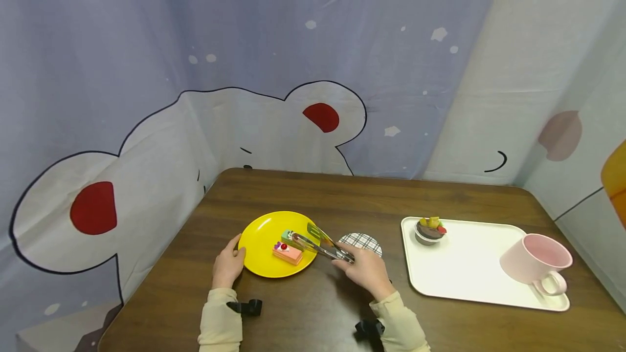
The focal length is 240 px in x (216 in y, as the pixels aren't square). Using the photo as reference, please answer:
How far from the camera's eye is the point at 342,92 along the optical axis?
0.61 m

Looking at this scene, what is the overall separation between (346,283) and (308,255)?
0.354 feet

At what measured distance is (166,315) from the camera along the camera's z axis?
1.577 ft

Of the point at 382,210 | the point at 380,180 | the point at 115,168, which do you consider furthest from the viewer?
the point at 380,180

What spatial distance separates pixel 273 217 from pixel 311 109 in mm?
342

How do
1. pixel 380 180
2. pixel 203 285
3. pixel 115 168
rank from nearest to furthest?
pixel 115 168
pixel 203 285
pixel 380 180

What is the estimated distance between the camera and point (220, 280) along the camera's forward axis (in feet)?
1.53

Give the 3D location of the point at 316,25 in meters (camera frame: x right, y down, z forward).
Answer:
(-0.001, -0.366, 0.522)

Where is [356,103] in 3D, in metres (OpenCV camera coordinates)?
(0.104, -0.214, 0.627)

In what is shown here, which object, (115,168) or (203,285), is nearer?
(115,168)

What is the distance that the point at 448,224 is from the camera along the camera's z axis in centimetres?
64.3

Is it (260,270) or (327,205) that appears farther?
(327,205)

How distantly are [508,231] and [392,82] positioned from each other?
0.53 metres

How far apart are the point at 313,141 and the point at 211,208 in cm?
38.4

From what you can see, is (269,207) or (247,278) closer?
(247,278)

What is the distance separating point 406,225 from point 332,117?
38.0cm

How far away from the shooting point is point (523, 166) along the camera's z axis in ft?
2.42

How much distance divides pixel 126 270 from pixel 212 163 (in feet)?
1.32

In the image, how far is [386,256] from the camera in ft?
1.89

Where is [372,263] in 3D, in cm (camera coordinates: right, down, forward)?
(10.5, 18.0, 45.1)

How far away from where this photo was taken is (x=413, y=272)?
21.14 inches

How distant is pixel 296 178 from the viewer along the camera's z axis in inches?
32.54

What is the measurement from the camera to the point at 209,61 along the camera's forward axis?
58.9cm
